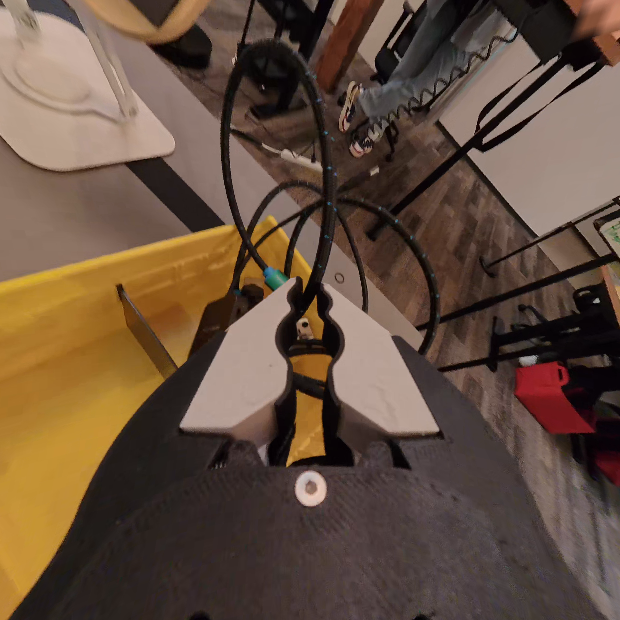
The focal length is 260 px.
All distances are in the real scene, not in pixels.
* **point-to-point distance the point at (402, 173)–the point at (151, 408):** 2786 mm
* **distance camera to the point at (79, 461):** 200 mm
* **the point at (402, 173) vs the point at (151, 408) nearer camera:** the point at (151, 408)
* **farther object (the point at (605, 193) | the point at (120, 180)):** the point at (605, 193)
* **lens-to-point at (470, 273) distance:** 2297 mm
